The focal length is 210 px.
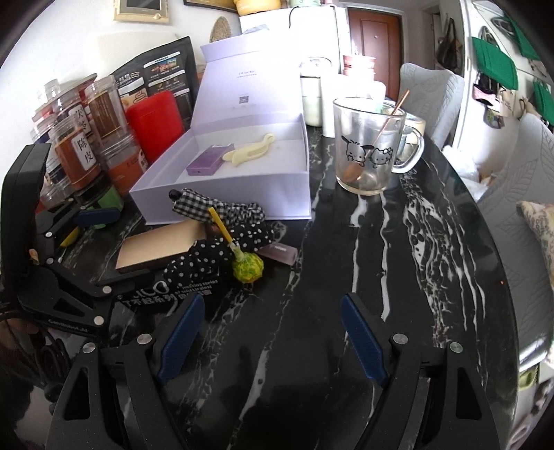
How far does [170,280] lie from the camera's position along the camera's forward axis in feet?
0.465

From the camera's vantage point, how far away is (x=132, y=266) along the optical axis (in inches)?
6.52

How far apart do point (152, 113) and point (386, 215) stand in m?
0.394

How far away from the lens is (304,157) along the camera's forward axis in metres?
0.320

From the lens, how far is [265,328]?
15.5 cm

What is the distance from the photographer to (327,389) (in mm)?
116

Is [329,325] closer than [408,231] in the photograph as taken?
Yes

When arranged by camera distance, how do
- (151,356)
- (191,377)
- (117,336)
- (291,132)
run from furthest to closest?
(291,132) > (117,336) > (191,377) > (151,356)

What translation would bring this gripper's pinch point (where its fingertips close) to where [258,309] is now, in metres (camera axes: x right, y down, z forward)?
(-0.013, 0.023, 0.038)

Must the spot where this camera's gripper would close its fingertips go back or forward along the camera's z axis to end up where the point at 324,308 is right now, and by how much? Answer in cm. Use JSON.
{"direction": "forward", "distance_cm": 3.1}

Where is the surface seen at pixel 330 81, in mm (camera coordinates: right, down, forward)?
(103, -275, 295)

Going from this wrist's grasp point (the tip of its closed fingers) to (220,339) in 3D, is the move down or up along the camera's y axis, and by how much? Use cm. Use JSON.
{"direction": "down", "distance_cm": 4.5}

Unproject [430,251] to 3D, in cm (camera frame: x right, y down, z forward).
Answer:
(16.5, 1.6, 17.8)

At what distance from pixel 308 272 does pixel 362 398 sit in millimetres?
116

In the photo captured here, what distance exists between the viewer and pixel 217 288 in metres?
0.180

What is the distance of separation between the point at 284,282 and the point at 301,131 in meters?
0.294

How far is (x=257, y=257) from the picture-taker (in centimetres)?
17.6

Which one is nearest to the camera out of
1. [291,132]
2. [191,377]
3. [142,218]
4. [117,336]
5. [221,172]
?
[191,377]

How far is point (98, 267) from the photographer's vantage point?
0.720 feet

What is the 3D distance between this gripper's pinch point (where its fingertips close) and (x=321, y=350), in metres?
0.059

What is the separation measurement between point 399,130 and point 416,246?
123 mm

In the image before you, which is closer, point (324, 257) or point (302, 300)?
point (302, 300)

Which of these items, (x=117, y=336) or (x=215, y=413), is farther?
(x=117, y=336)

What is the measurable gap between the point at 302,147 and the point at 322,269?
0.797ft

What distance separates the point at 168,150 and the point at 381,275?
13.59 inches

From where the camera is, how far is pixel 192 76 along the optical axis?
0.347 m

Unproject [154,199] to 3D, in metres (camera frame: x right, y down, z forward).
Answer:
(-0.143, -0.044, 0.229)
